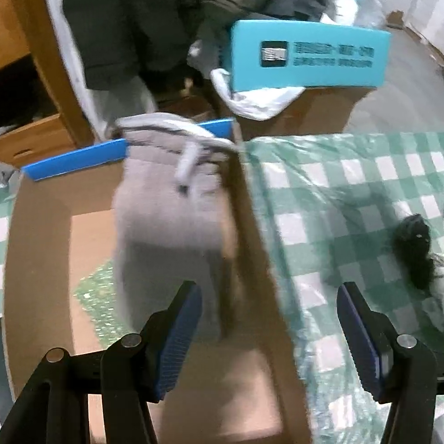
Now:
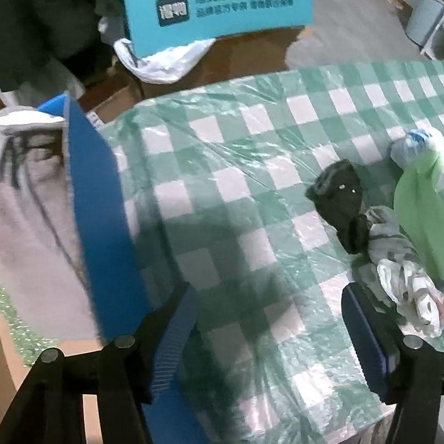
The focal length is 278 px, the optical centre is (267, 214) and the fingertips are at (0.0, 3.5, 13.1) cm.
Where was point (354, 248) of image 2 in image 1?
[422, 284]
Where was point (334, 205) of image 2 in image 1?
[412, 249]
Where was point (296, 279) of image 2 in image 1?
[379, 305]
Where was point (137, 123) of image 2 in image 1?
[257, 157]
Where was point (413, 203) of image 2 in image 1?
out of view
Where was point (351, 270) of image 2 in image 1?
[417, 301]
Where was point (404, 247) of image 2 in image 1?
out of view
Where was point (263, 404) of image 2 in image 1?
[347, 404]
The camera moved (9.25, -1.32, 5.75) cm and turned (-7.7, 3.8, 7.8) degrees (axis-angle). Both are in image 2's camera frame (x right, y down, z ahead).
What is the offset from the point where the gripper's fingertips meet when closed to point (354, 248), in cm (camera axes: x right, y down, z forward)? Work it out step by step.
Match in image 1: (422, 284)
Lens distortion: too large to triangulate
Depth by eye ≈ 25.9 cm
Right of the camera ≈ 8.4 cm
Down from the camera ≈ 3.3 cm
Offset = (right, down, depth) - fingertips = (8.4, 3.3, 25.9) - (0.0, 3.5, 13.1) = (8.4, -0.2, 12.8) cm
If I closed now, would that point be between the fingertips? no
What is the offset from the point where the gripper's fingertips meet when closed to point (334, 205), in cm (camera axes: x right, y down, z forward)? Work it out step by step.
Match in image 1: (412, 249)
Lens distortion: too large to triangulate
Depth by eye ≈ 25.8 cm
Right of the camera = (x - centre x) × depth / focal length = (334 - 267) × 25.8 / 278 = 6.2 cm
Down from the camera = (y - centre y) × depth / focal length = (205 - 214) × 25.8 / 278 = -0.8 cm
Offset = (right, down, depth) - fingertips = (6.2, -0.8, 25.8) - (0.0, 3.5, 13.1) = (6.2, -4.3, 12.7) cm
If I closed now, would that point be between the fingertips? no
